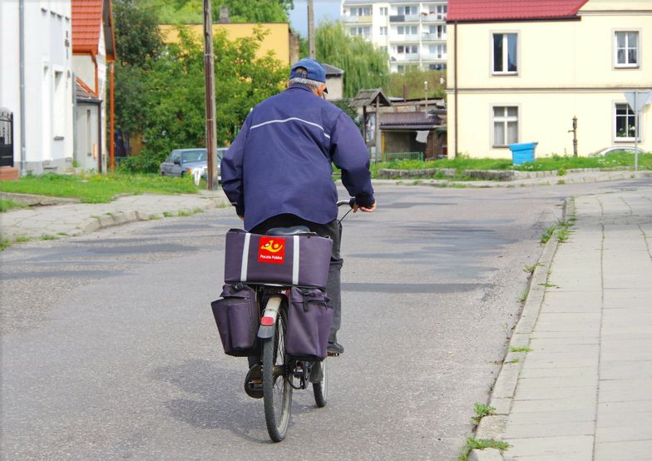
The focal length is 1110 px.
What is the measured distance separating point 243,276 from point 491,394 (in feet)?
5.44

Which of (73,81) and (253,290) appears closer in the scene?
(253,290)

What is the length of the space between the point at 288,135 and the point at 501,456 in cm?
193

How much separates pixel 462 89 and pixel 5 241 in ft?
124

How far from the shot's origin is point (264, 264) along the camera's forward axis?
5.43 meters

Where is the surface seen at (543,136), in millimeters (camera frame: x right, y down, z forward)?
(9944, -4278, 50781)

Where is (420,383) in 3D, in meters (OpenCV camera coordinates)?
(0.58, 0.94, 6.85)

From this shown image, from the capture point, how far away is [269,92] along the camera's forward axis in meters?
55.2

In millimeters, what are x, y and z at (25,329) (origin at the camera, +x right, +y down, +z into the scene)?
(-2341, 774, 8648)

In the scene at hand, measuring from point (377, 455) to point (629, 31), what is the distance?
1900 inches

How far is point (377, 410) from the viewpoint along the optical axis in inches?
242

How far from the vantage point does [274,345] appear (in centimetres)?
542

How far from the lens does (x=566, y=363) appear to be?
6848 millimetres

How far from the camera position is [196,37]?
5747cm

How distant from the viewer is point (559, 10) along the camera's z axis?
50.3m

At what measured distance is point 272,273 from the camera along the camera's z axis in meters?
5.42

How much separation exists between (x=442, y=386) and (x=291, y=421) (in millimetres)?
1193

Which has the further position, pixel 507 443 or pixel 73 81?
pixel 73 81

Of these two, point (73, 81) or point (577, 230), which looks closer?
point (577, 230)

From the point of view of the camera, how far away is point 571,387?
20.4 ft

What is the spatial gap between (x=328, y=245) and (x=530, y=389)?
1.57m

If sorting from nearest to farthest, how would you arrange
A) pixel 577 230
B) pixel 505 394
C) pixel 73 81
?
1. pixel 505 394
2. pixel 577 230
3. pixel 73 81

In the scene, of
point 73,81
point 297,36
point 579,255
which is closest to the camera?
point 579,255
